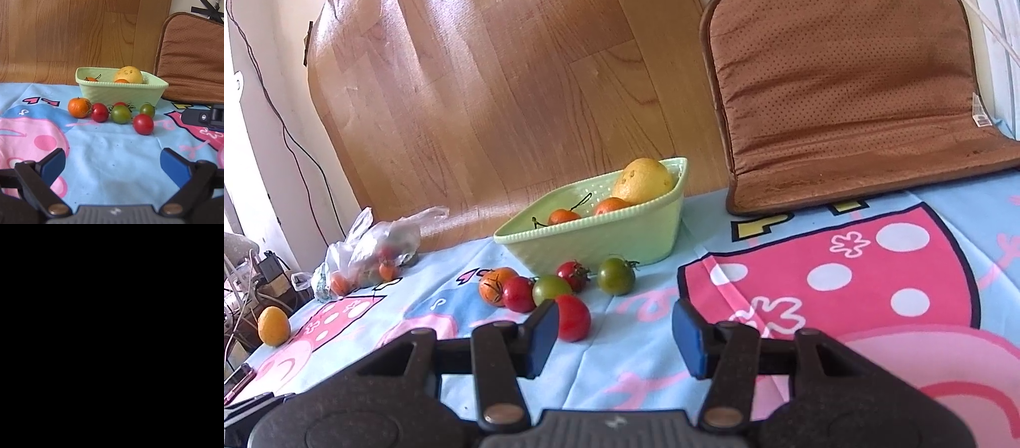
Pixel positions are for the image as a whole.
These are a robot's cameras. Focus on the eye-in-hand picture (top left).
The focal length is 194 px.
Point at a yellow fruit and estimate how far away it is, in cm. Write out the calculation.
Pixel: (127, 75)
Edge pixels: (115, 73), (142, 75)
Size in the image = sqrt((142 - 115)^2 + (75 - 73)^2) = 27 px
Physical size ≈ 6.0 cm
Distance from the camera = focal length * physical size / size in the image = 194 * 6.0 / 27 = 43.1 cm
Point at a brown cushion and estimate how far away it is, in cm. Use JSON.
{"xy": [204, 68], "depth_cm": 54.5}
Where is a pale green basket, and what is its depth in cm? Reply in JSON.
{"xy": [123, 90], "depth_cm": 32.3}
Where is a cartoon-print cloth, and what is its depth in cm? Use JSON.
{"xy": [7, 130], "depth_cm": 24.1}
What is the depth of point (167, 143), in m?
0.26
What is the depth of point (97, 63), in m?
0.53
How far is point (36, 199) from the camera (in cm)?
6.3
